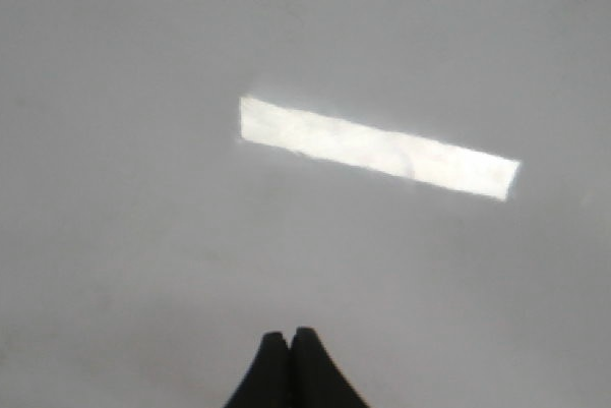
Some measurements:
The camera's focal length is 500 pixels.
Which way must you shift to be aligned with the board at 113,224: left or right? left
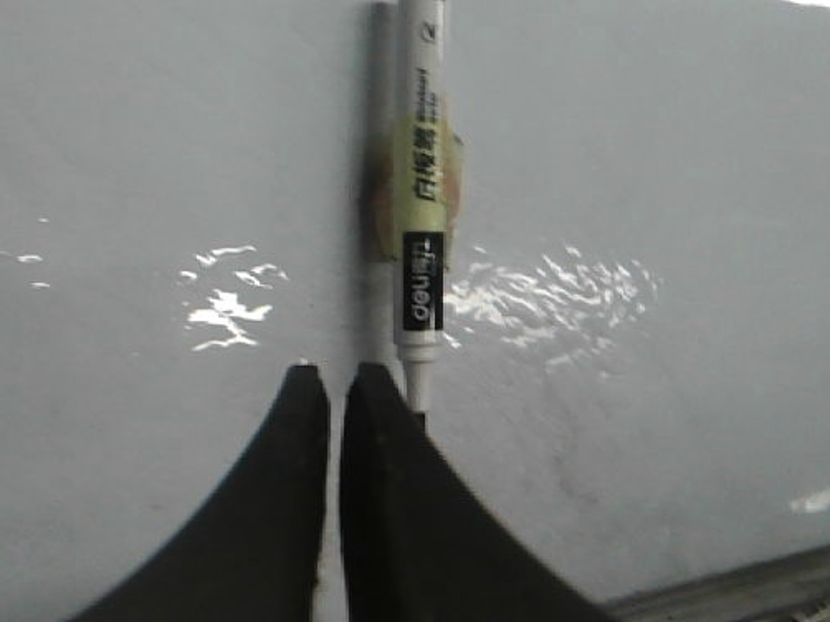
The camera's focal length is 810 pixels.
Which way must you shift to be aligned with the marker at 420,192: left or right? right
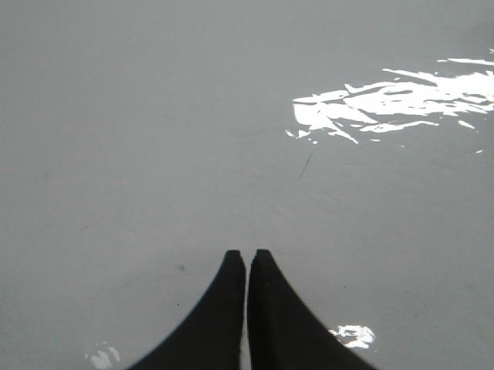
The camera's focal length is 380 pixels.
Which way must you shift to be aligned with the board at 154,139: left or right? left
